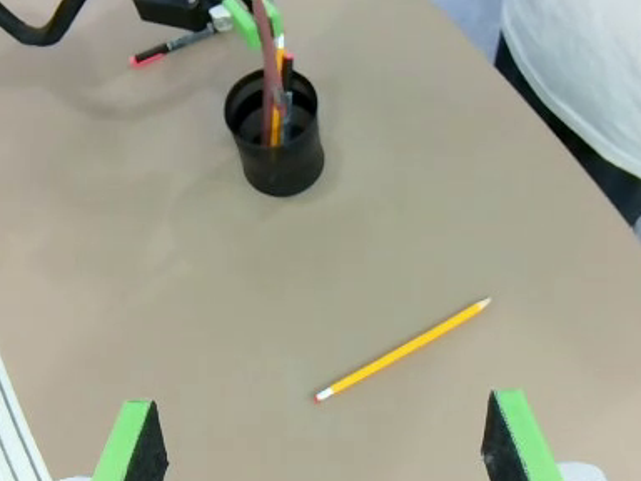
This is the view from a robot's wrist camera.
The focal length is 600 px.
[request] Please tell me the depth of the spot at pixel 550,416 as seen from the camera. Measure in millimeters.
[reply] 496 mm
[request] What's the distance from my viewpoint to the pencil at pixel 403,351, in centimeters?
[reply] 52.0 cm
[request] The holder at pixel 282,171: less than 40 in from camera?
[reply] yes
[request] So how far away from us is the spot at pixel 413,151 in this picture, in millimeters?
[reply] 599 mm
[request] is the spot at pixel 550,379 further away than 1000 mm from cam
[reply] no
